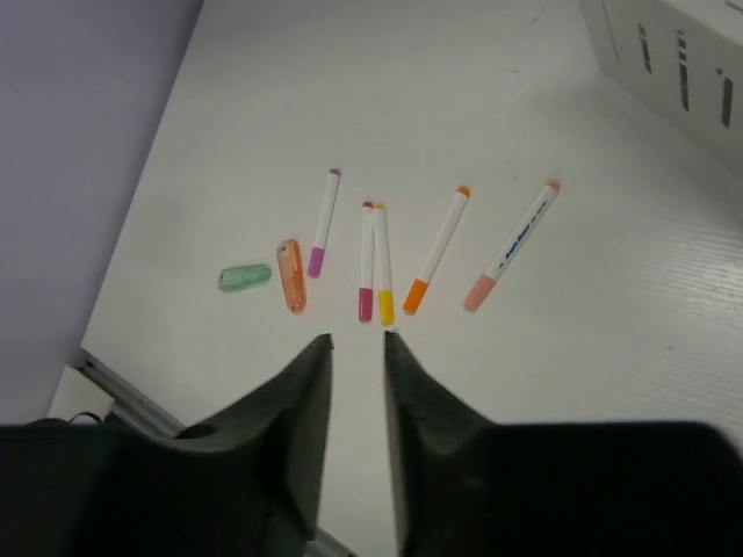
If objects in the photo were listed from top to bottom, which of the yellow cap near x=386, y=295 or the magenta-capped pen near x=333, y=176 would come later?

The yellow cap

Taking image rows numbered from the bottom, is the row of the magenta-capped pen near x=333, y=176 minus the row of the yellow-capped pen near x=383, y=266 negative or positive?

Positive

